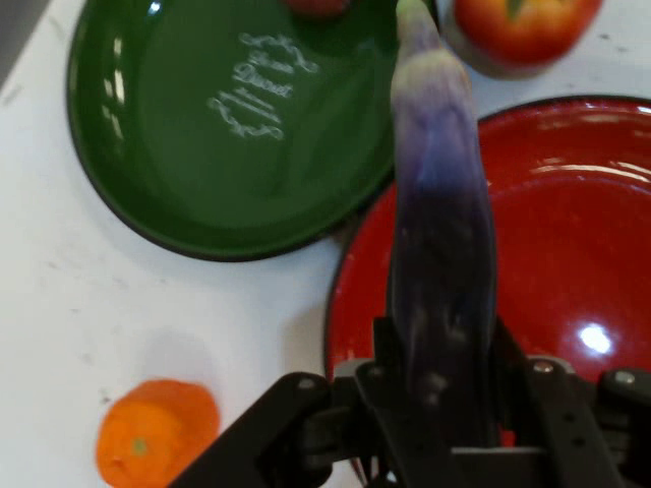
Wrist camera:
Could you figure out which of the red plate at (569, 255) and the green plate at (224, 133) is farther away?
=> the green plate
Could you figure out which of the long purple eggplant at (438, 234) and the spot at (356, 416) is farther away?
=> the long purple eggplant at (438, 234)
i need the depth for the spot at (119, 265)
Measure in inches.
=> ~15.6 inches
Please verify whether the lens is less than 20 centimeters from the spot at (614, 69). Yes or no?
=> no
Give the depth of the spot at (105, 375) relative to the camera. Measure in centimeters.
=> ~39.2 centimeters
